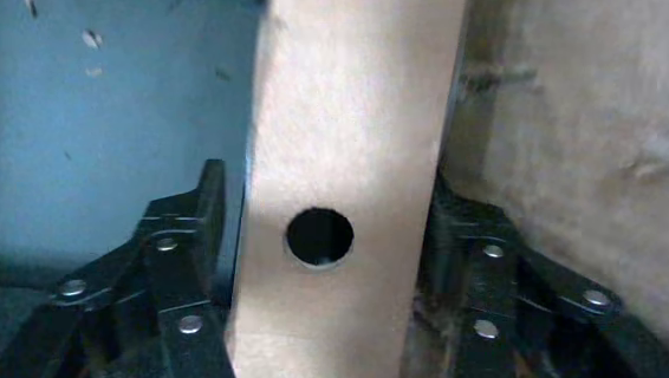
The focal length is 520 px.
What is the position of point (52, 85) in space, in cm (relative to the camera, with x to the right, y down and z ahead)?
(-15.1, -5.5, 26.1)

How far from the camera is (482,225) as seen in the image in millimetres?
130

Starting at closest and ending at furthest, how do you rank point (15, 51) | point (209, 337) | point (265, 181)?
point (209, 337) → point (265, 181) → point (15, 51)

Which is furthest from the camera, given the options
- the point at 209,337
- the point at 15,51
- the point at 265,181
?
the point at 15,51

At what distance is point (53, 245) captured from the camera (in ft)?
0.942

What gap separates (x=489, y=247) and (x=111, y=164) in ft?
0.745

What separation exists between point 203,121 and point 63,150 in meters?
0.080

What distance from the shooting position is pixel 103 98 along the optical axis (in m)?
0.267

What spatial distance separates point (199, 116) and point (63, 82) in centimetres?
7.4

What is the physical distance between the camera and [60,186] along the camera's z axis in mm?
278

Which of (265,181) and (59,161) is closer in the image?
(265,181)

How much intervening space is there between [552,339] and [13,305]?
0.270 meters

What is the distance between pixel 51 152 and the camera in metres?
0.272

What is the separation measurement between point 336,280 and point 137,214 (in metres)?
0.197

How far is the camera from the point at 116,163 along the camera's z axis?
280 mm

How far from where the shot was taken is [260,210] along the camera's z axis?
124mm

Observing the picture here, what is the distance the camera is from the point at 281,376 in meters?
0.133

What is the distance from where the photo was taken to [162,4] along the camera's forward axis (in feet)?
0.842

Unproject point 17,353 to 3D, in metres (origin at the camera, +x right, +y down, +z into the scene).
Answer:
(-0.053, 0.028, 0.083)

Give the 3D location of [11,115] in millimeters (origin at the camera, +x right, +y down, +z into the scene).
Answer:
(-175, -40, 263)

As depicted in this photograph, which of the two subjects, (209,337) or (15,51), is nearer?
(209,337)

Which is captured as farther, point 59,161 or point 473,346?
point 59,161

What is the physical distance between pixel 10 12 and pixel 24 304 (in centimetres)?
15.6
